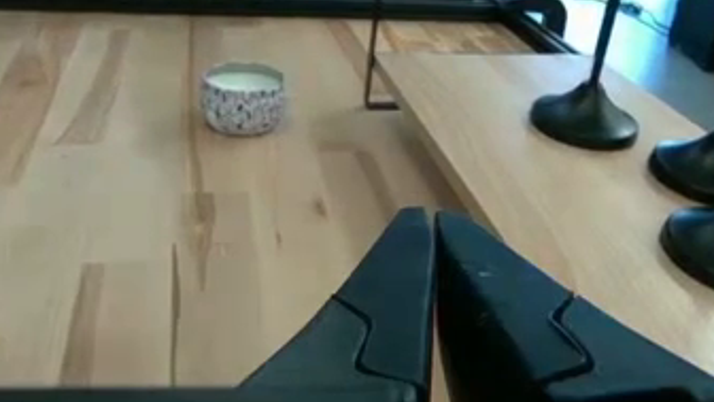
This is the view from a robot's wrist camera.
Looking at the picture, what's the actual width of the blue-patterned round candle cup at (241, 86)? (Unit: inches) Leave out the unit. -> 2.2
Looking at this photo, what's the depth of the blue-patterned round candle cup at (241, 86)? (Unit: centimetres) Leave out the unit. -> 50.2
